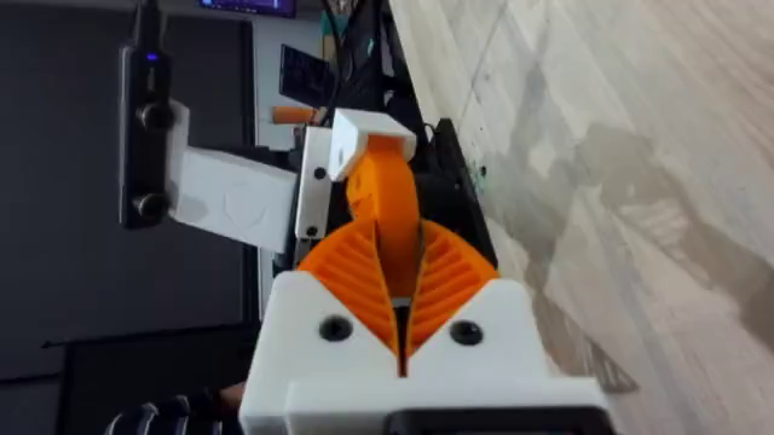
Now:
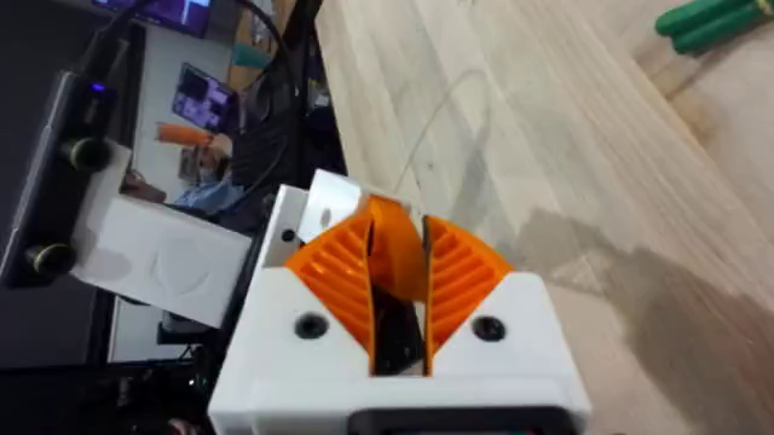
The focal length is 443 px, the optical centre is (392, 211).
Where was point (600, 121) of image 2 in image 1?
out of view
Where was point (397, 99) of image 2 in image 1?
[455, 24]
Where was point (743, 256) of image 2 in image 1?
out of view
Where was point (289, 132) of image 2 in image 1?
[369, 85]
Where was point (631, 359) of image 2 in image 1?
[692, 238]
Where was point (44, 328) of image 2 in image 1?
[208, 292]
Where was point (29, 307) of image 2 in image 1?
[195, 276]
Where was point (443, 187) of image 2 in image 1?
[502, 102]
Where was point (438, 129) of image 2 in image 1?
[493, 44]
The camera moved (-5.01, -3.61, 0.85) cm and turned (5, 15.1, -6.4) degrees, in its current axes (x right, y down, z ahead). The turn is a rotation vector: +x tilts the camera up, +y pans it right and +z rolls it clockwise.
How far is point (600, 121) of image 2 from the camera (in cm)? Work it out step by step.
In image 1: out of view, so can't triangulate
Depth ≈ 29.6 cm
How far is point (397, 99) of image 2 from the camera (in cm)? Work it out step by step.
In image 1: (455, 24)
Lens distortion: small
Without the rotation = (455, 24) rotated by (-5, -15.1, 6.4) degrees = (355, 71)
Disparity in x = 355 − 397 = -42 px
Pixels from centre = 355 − 392 = -37 px
Depth = (focal length × move right − pixels from centre × move ahead) ÷ disparity = (443 × (-5.01) − (-37) × 0.85) ÷ (-42) = (-2219.43 − (-31.45)) ÷ (-42) = -2187.98 ÷ (-42) = 52.1 cm
